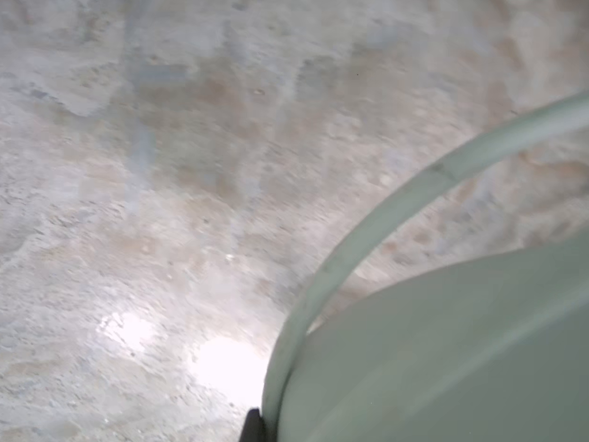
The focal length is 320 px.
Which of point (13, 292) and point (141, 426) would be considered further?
point (141, 426)

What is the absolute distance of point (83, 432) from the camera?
0.157m

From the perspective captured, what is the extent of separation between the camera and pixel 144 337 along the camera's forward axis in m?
0.153

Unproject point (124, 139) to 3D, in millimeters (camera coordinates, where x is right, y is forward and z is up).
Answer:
(-75, 136, 33)

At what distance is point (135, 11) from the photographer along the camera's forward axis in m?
0.129

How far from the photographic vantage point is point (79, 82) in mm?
130

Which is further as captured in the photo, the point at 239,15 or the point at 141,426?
the point at 141,426

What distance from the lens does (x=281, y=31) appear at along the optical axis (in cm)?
13.9

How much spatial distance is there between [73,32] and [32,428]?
18.2 cm

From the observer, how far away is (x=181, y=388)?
0.161 meters

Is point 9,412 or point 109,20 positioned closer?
point 109,20

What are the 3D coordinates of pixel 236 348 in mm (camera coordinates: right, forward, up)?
(-31, 162, -63)

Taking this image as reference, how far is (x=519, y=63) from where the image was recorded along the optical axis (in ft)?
0.523

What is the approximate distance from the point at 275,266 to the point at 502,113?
127 mm

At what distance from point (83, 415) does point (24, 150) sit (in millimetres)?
128

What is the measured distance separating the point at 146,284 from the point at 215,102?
8.6 cm

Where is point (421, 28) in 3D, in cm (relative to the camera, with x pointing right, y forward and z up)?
(5.4, 14.9, 7.7)

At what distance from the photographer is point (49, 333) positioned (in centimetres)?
14.5

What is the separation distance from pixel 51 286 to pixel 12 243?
0.025m

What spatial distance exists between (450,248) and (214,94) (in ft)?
0.445

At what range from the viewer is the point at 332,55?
0.145m
